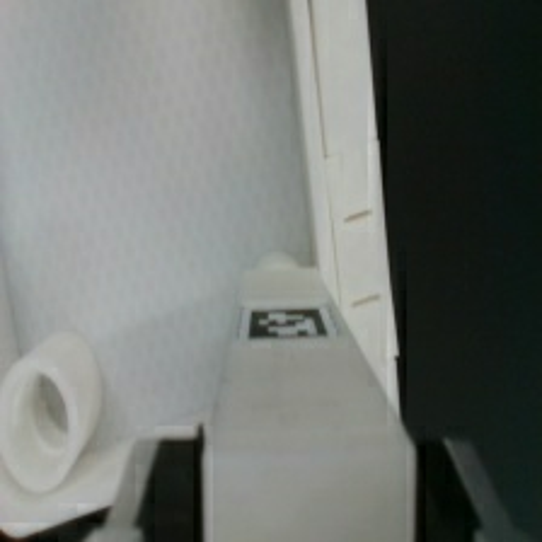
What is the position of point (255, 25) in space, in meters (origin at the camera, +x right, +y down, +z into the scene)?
(-0.009, -0.061, 0.171)

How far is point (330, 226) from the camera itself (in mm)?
154

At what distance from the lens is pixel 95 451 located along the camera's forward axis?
184 millimetres

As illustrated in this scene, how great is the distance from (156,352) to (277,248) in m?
0.064

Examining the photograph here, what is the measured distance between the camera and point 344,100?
0.150 metres

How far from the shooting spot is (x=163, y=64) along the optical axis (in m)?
0.172

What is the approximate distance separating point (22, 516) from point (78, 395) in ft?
0.127

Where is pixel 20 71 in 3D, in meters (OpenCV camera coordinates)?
(-0.113, -0.049, 0.170)

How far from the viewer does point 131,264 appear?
17.9cm

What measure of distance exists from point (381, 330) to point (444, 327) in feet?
0.155

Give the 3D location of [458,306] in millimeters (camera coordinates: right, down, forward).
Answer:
(89, 11, 186)

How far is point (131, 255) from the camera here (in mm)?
178

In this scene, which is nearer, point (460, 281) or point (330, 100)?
point (330, 100)

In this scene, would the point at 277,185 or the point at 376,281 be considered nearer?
the point at 376,281

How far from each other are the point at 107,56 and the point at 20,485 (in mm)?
111

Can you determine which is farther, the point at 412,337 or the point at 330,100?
the point at 412,337

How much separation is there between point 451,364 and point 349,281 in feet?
0.223

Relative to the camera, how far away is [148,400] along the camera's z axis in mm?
184

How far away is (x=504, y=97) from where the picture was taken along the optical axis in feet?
0.585

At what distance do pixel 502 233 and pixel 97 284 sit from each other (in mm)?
192

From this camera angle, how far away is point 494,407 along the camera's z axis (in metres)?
0.190
